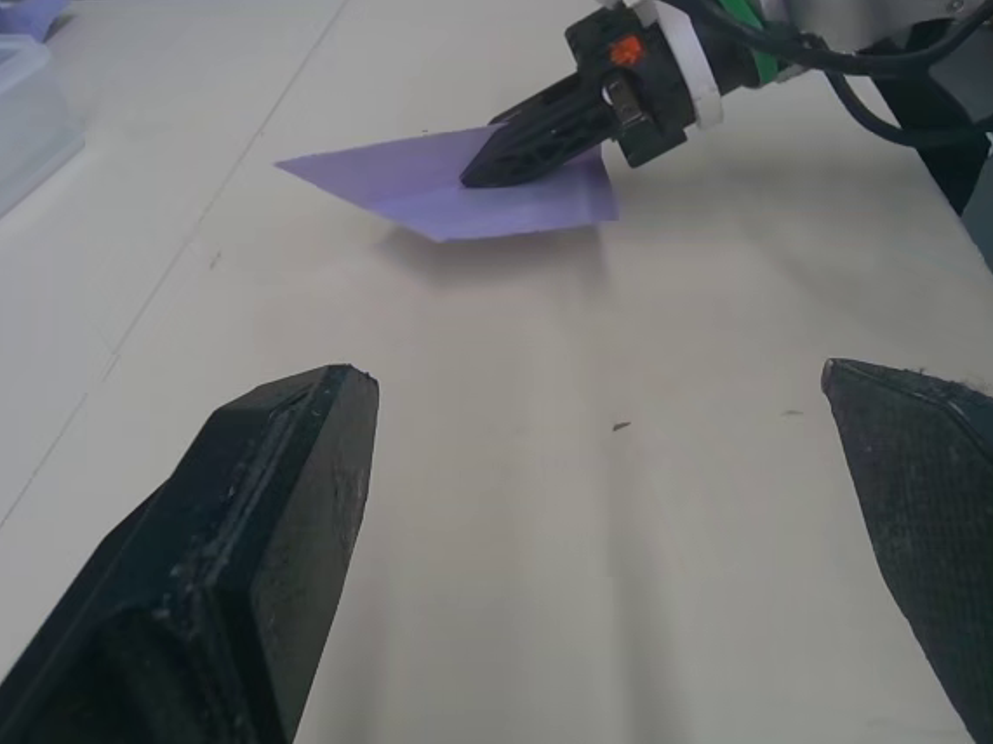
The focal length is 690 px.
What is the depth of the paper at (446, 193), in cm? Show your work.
Real span ~ 4.9 cm
Opposite edges: (440, 135), (452, 240)
Span in pixels = sqrt((452 - 440)**2 + (240 - 135)**2) = 106 px
Distance from the camera = focal length * real span / span in pixels = 690 * 4.9 / 106 = 31.9 cm
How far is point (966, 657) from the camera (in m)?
0.07
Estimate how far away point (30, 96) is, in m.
0.41
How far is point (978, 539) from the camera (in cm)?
6.8
